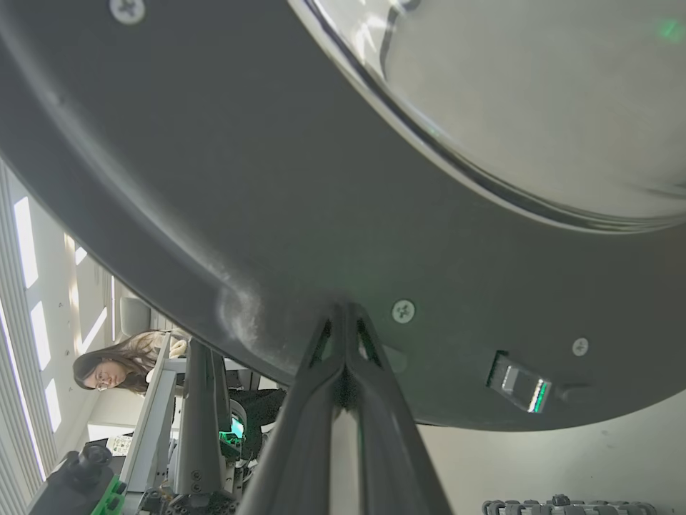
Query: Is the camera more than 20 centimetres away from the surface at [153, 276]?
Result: no
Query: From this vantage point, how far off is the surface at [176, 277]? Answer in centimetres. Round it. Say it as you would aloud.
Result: eleven centimetres
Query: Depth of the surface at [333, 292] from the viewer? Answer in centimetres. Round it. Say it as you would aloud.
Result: twelve centimetres
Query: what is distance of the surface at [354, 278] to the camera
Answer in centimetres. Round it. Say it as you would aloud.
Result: twelve centimetres
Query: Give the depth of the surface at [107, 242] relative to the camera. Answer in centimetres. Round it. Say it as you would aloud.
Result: ten centimetres
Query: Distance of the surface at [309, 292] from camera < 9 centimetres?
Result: no
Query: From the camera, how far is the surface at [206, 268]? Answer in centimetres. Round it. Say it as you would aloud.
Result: eleven centimetres
